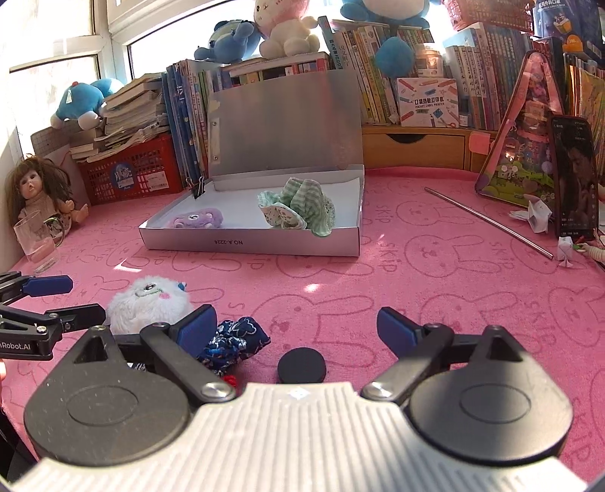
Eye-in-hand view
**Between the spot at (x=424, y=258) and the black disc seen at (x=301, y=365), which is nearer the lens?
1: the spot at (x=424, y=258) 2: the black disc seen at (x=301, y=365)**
2

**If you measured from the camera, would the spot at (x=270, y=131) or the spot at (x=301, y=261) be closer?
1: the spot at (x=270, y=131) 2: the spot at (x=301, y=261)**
2

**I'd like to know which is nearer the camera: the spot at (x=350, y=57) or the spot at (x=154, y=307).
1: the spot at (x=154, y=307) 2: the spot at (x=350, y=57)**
1

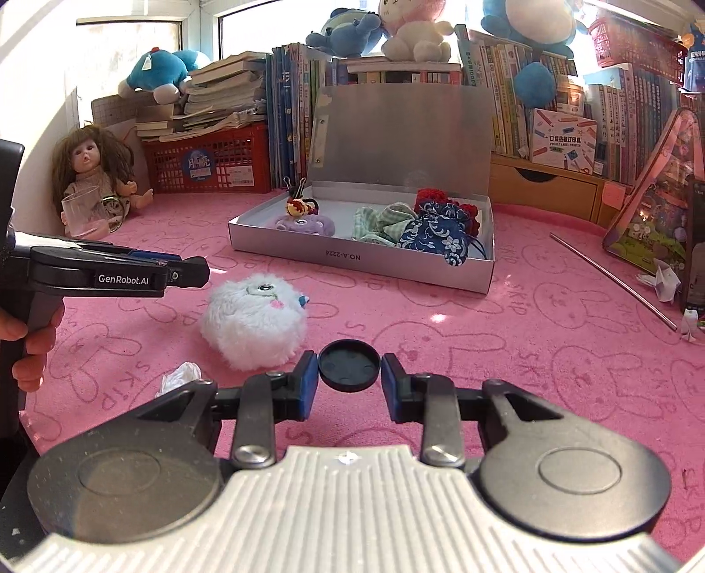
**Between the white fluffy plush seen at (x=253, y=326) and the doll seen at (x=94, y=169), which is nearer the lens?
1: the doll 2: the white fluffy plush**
2

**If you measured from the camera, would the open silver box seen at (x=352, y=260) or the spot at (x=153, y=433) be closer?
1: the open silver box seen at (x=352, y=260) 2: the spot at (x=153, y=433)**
2

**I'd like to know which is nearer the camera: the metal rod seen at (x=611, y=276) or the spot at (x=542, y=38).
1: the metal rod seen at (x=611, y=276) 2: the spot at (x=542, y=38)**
1

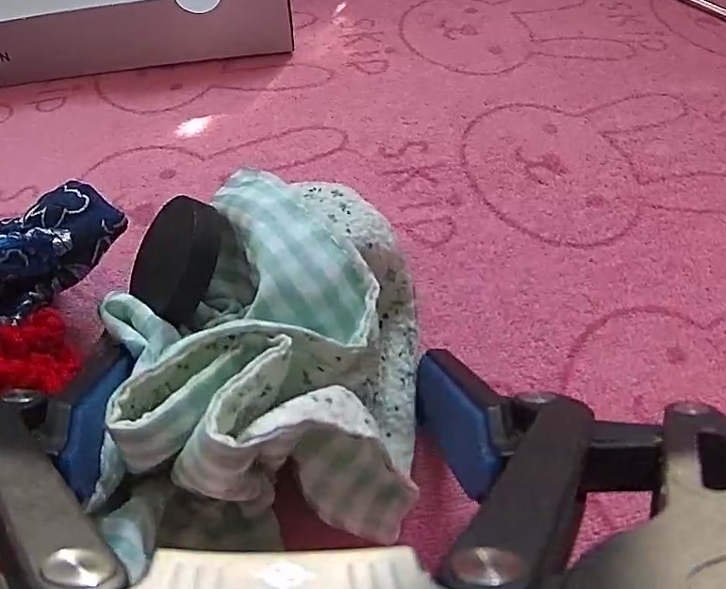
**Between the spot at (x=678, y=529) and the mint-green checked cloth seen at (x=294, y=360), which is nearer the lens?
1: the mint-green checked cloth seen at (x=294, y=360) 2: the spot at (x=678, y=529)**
2

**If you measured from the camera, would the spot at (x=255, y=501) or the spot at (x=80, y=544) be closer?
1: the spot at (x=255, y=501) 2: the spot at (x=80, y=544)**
2

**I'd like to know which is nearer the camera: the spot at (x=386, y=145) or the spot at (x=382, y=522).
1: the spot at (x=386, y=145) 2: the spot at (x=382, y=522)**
2

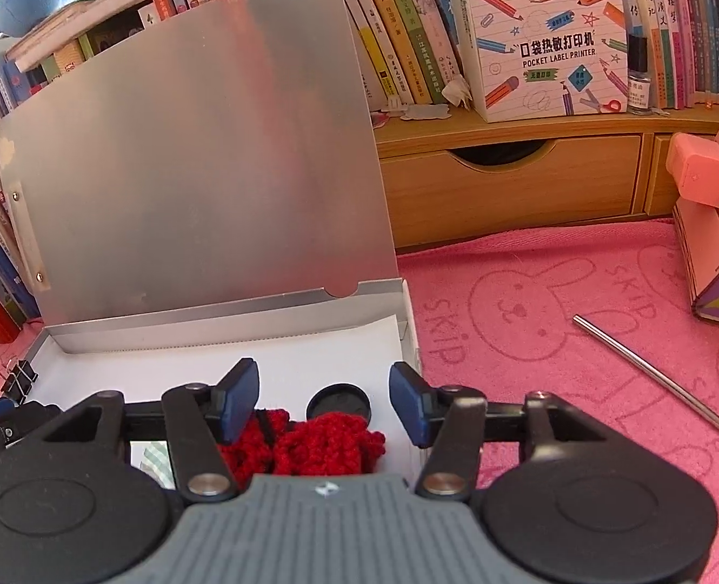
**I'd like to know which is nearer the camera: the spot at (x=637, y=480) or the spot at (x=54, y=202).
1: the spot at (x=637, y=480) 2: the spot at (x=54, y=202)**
1

